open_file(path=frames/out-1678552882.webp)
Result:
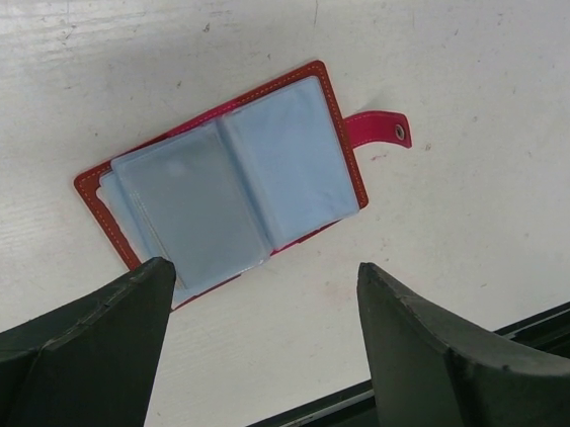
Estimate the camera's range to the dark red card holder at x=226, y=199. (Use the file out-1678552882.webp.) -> Approximately 26.3 centimeters.
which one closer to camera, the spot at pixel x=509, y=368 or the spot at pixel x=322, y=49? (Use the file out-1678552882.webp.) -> The spot at pixel x=509, y=368.
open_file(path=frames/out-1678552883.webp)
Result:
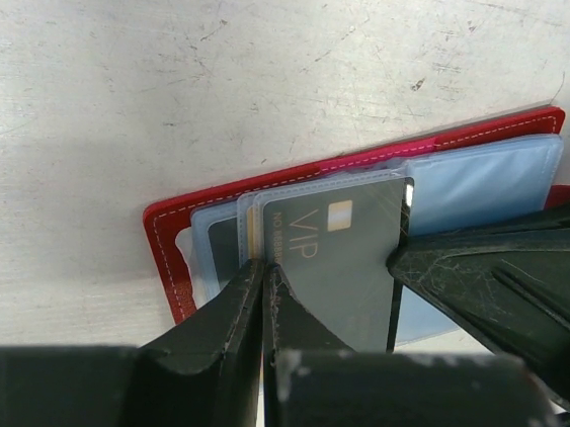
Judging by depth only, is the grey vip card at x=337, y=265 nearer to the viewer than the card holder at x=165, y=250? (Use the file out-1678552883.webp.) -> No.
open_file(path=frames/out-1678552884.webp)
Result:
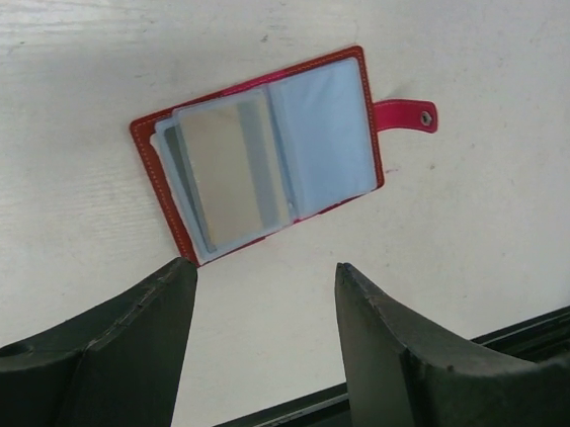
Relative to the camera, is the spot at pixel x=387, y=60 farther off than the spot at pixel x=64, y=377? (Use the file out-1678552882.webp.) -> Yes.
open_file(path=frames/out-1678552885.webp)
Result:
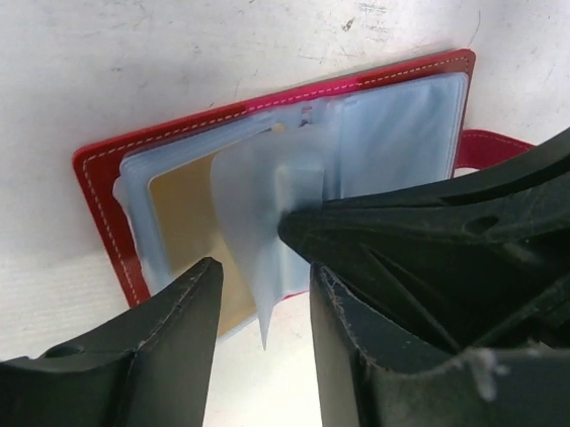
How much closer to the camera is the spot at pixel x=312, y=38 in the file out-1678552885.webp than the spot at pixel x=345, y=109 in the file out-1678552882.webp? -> 13.4 centimeters.
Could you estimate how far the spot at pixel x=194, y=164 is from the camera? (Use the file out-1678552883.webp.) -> Approximately 12.9 centimeters.
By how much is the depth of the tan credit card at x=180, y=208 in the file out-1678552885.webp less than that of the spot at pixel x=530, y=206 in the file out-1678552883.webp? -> 3.1 centimeters.
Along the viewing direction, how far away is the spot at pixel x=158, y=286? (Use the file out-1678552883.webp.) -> Approximately 15.1 centimeters.
